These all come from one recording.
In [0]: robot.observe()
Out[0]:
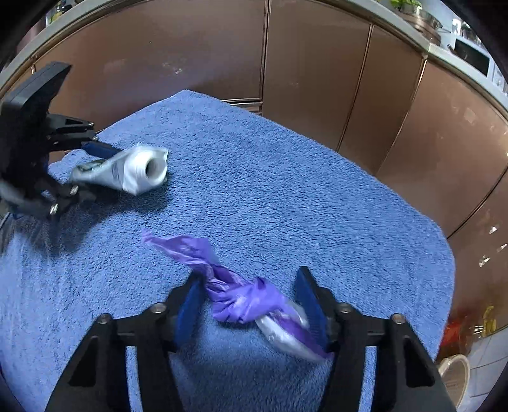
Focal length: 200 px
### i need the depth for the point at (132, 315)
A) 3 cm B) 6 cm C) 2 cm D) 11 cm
D

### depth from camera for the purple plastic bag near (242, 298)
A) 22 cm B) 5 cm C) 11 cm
C

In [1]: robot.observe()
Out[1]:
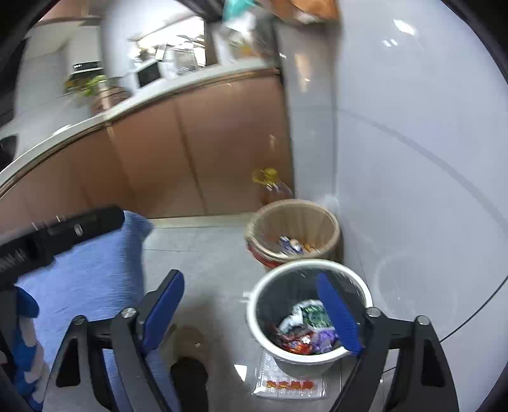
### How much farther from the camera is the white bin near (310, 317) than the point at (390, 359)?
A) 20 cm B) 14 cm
A

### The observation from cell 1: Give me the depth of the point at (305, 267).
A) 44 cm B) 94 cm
A

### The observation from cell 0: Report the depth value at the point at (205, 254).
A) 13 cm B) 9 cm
A

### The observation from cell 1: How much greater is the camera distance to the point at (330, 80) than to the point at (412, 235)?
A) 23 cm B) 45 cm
A

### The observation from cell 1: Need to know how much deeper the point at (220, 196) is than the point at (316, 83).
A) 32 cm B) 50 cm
B

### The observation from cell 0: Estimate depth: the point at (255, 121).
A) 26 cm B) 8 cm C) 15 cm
A

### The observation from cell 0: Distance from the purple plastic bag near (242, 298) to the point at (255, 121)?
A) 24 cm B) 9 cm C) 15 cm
A

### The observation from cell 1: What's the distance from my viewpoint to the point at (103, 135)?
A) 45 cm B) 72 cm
B

